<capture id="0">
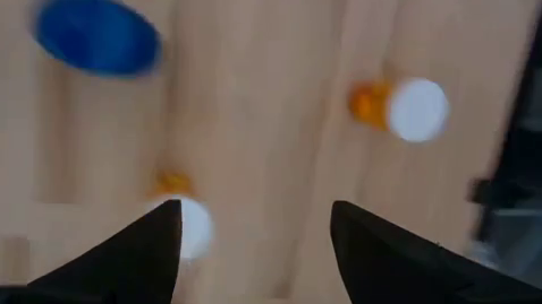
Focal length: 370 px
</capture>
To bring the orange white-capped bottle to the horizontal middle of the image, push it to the left.
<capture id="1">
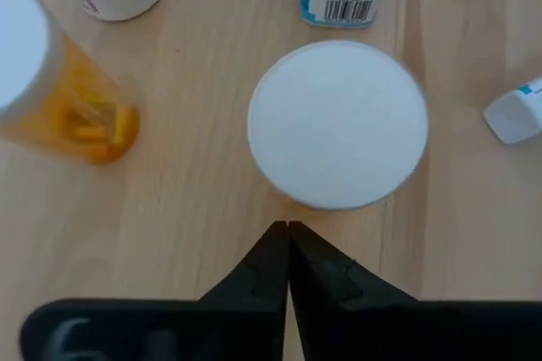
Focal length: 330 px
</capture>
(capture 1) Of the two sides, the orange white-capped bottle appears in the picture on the left.
